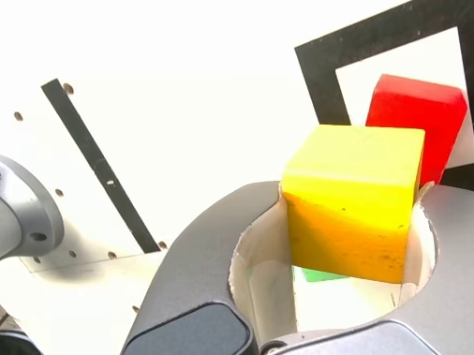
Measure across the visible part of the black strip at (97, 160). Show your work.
Real size ~ 14.9 cm
Edge pixels: (49, 83), (154, 251)
Size in pixels = sqrt((154 - 49)**2 + (251 - 83)**2) = 198 px
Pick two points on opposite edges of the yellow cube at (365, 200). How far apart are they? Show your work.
Real size ~ 3.7 cm
Edge pixels: (282, 188), (411, 207)
Size in pixels = sqrt((411 - 282)**2 + (207 - 188)**2) = 130 px
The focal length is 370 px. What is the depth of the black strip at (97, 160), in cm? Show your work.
Distance = focal length * real size / size in pixels = 370 * 14.9 / 198 = 27.8 cm
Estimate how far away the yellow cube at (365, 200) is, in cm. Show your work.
Distance = focal length * real size / size in pixels = 370 * 3.7 / 130 = 10.5 cm
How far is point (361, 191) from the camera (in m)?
0.10
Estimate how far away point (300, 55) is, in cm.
20.0
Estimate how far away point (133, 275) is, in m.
0.34
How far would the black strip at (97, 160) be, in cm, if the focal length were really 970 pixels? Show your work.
Distance = focal length * real size / size in pixels = 970 * 14.9 / 198 = 73.0 cm
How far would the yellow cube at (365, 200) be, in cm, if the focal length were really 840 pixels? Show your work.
Distance = focal length * real size / size in pixels = 840 * 3.7 / 130 = 23.9 cm
